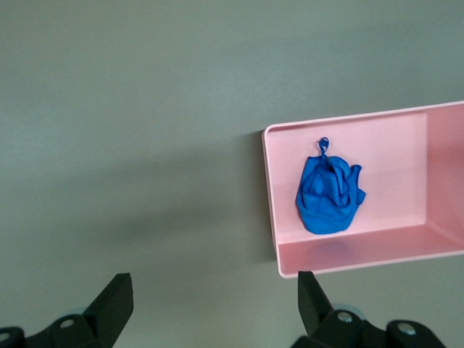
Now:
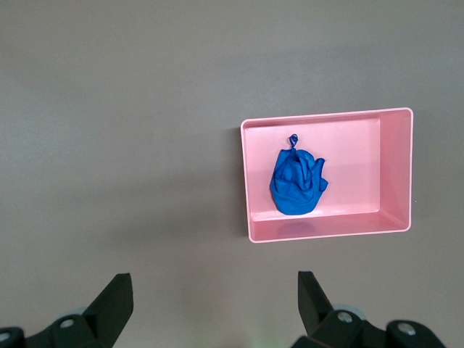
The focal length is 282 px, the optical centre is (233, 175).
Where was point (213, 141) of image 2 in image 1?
[224, 151]
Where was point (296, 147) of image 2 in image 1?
[327, 153]
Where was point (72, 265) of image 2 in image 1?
[59, 309]
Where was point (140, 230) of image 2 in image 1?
[140, 262]
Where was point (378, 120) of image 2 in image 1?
[424, 115]
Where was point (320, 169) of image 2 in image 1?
[356, 178]
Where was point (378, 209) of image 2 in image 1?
[424, 221]
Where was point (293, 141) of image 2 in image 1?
[323, 145]
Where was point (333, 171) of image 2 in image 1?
[370, 179]
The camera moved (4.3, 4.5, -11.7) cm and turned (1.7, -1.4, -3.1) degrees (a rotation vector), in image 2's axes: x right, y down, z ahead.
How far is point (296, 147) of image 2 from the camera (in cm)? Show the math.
Match in image 1: (327, 153)
Lens distortion: small
Corrected for the turn = (327, 153) rotated by (-1.7, 1.4, 3.1) degrees = (335, 167)
Disparity in x = 335 - 296 = 39 px
Pixels from centre = 335 - 233 = 102 px
Depth = (focal length * move right - pixels from centre * move ahead) / disparity = (282 * 4.3 - 102 * (-11.7)) / 39 = (1212.6 - (-1193.4)) / 39 = 2406 / 39 = 61.7 cm
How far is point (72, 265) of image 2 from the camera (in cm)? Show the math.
Match in image 1: (59, 309)
Lens distortion: small
Corrected for the turn = (59, 309) rotated by (-1.7, 1.4, 3.1) degrees = (59, 308)
Disparity in y = 308 - 265 = 43 px
Pixels from centre = 308 - 175 = 133 px
Depth = (focal length * move down - pixels from centre * move ahead) / disparity = (282 * 4.5 - 133 * (-11.7)) / 43 = (1269 - (-1556.1)) / 43 = 2825.1 / 43 = 65.7 cm
